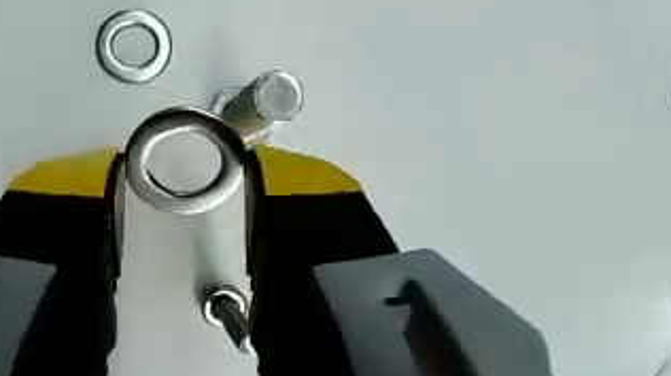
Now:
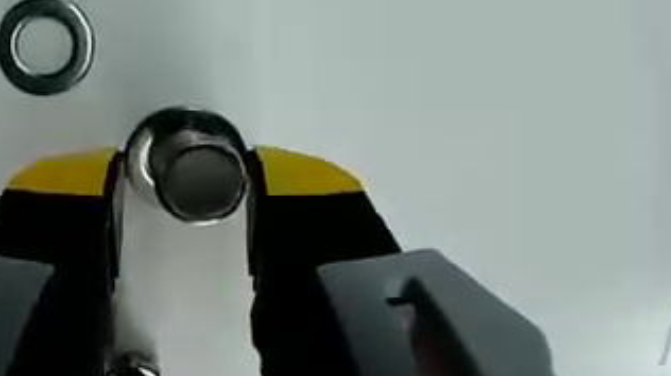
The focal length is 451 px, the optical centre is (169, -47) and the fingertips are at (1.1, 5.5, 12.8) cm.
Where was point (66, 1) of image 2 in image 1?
[147, 13]
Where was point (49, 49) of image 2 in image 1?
[137, 50]
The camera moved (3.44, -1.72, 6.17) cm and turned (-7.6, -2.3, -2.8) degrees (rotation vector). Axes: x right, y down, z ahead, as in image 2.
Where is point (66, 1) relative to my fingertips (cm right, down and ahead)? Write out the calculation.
Match in image 1: (147, 13)
Lens distortion: small
Corrected for the turn = (147, 13) rotated by (7.6, 2.3, 2.8) degrees = (164, -48)
Shift in x = 164 - 66 = 98 px
Pixels from centre = 164 - 169 = -5 px
Depth = (focal length × move right - pixels from centre × move ahead) / shift = (451 × 3.44 - (-5) × 6.17) / 98 = (1551.44 - (-30.85)) / 98 = 1582.29 / 98 = 16.1 cm
Right of the camera ≈ -3.8 cm
Down from the camera ≈ 1.8 cm
Offset = (right, down, depth) - fingertips = (-3.8, 1.8, 16.1) - (1.1, 5.5, 12.8) = (-4.9, -3.7, 3.3) cm
Between the fingers? no
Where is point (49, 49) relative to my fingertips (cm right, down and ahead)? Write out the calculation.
Match in image 1: (137, 50)
Lens distortion: small
Corrected for the turn = (137, 50) rotated by (7.6, 2.3, 2.8) degrees = (152, -13)
Shift in x = 152 - 49 = 103 px
Pixels from centre = 152 - 169 = -17 px
Depth = (focal length × move right - pixels from centre × move ahead) / shift = (451 × 3.44 - (-17) × 6.17) / 103 = (1551.44 - (-104.89)) / 103 = 1656.33 / 103 = 16.1 cm
Right of the camera ≈ -4.5 cm
Down from the camera ≈ 3.6 cm
Offset = (right, down, depth) - fingertips = (-4.5, 3.6, 16.1) - (1.1, 5.5, 12.8) = (-5.6, -1.9, 3.3) cm
Between the fingers? no
